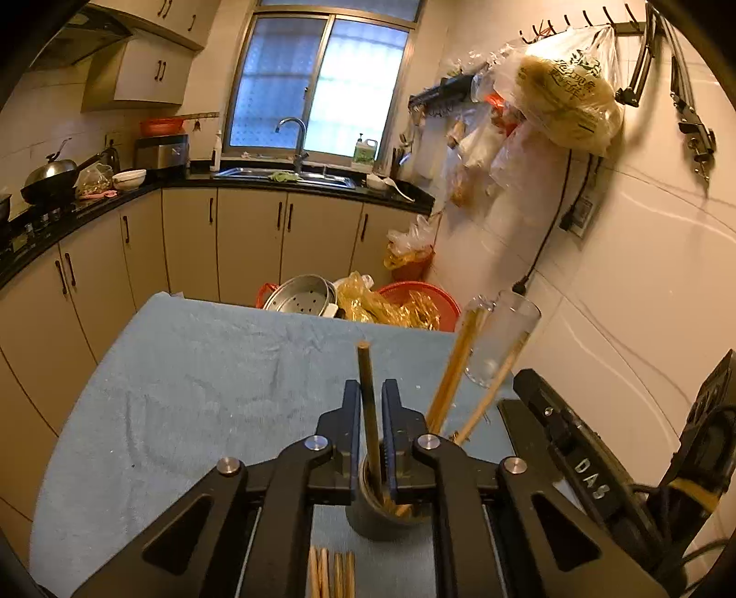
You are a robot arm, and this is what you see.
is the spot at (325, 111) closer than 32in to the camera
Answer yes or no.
no
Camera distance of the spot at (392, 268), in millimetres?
Roughly 1224mm from the viewpoint.
